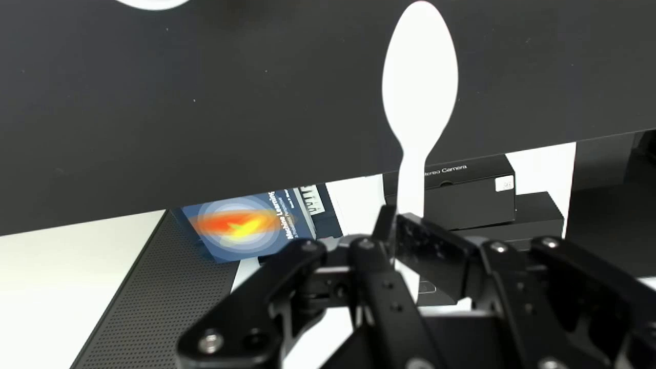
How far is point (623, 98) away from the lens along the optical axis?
1.201 feet

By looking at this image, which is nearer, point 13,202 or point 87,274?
point 13,202

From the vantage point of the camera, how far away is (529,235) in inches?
25.07

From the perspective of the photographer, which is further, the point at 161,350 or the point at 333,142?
the point at 161,350

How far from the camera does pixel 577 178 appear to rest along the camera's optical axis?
77.2 cm

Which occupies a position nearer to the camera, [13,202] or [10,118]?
[10,118]

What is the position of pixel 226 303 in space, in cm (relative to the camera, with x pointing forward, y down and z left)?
(9.8, 3.1, 2.7)

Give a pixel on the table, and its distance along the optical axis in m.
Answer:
(287,113), 0.389 m

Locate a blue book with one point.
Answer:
(246,225)

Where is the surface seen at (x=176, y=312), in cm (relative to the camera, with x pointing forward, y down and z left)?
(84.9, 28.5, 34.6)

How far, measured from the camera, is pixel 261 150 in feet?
1.368

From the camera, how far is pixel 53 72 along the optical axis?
37.2 cm

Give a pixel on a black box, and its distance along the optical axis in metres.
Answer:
[466,197], 0.610 metres

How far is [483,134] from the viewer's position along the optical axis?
0.395 meters

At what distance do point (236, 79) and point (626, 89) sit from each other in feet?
1.235

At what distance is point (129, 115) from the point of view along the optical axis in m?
0.397

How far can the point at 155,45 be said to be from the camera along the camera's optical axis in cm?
35.3

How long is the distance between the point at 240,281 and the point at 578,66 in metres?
0.760

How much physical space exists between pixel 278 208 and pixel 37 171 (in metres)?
0.410

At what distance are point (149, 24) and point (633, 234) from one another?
842 mm
